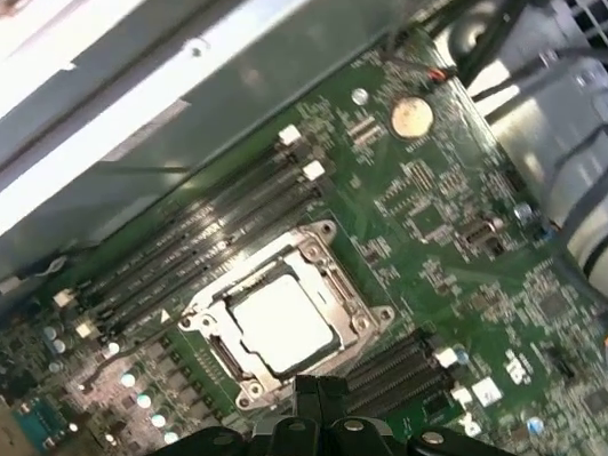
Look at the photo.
- If I'm looking through this camera, how far away is point (4, 335)? Reply in plain English.
- 26.2 cm.
- Please report the distance between the lens and point (449, 76). Reply in plain English.
- 21.2 cm from the camera.
- At what distance from the camera does point (392, 157) appear? Reply in plain English.
- 23.6 cm from the camera.
- What's the distance to point (362, 276) from the camera position? Reply in plain English.
- Depth: 24.6 cm.
- Please estimate how far point (223, 271) lies from point (449, 76). Reply in plain English.
- roughly 15.1 cm
